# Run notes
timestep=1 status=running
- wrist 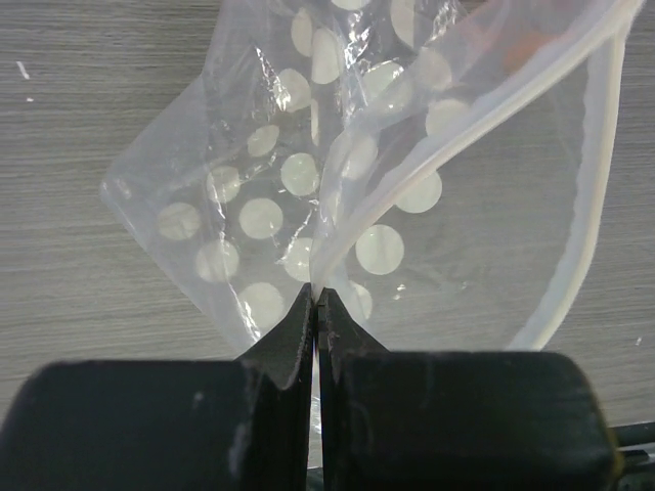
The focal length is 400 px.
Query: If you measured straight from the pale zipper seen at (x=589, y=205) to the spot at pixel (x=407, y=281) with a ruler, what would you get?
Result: ~0.172 m
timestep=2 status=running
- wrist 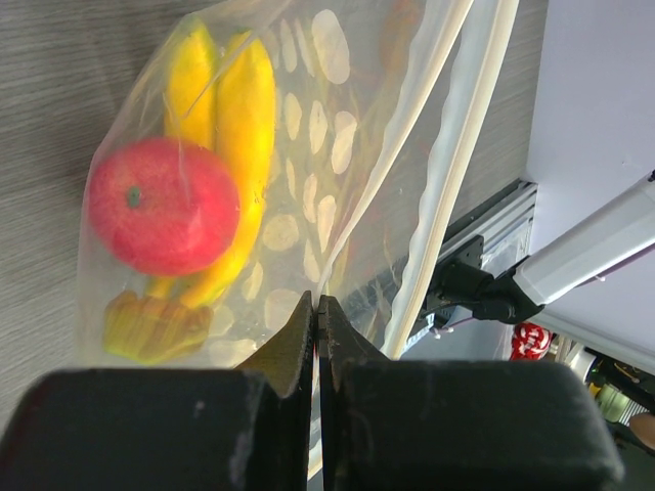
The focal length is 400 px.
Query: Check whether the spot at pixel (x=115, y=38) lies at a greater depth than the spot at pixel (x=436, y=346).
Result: no
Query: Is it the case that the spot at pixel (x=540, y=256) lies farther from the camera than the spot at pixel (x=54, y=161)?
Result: yes
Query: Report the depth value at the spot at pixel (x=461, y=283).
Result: ~0.582 m
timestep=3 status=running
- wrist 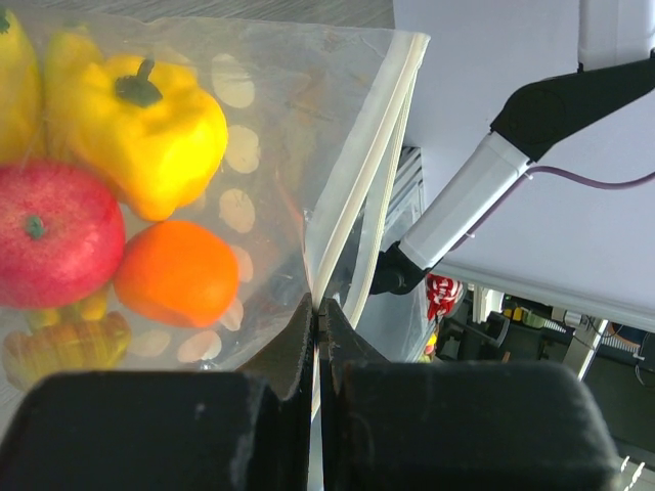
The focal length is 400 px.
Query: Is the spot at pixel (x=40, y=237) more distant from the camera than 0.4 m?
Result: no
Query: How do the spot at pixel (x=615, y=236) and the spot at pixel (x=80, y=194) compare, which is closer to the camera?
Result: the spot at pixel (x=80, y=194)
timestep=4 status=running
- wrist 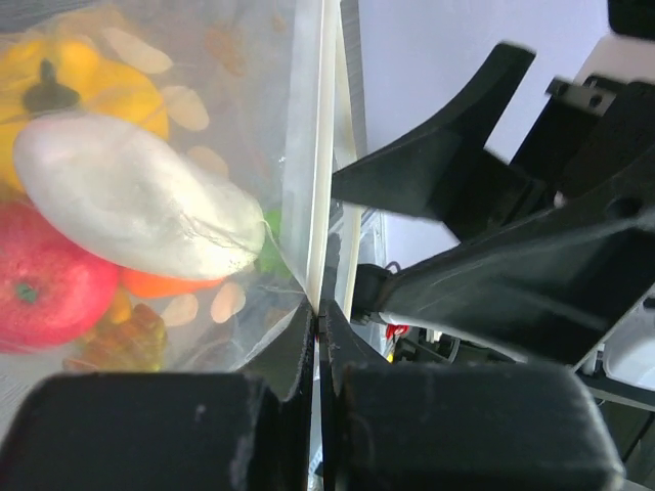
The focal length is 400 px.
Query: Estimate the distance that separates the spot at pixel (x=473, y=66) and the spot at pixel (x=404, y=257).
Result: ~0.451 m
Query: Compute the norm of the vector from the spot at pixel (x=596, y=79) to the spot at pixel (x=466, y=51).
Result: ~0.512 m
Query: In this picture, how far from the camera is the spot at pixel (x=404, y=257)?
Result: ~0.958 m
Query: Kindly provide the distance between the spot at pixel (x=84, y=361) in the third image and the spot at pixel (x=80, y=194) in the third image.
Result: ~0.091 m
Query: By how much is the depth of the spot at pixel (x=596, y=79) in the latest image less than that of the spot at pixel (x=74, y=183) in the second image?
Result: 0.066 m
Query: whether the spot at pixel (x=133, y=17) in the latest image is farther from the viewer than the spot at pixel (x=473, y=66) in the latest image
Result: no
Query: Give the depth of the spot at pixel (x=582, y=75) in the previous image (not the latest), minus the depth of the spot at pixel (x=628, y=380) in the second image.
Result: -0.886 m
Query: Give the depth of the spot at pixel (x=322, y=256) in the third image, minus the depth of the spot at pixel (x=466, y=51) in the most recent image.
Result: -0.499 m
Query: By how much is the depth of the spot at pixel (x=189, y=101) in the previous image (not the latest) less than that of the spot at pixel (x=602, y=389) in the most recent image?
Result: 0.237 m
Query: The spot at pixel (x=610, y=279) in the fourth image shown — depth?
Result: ~0.136 m
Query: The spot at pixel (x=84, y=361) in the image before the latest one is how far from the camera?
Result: ~0.216 m
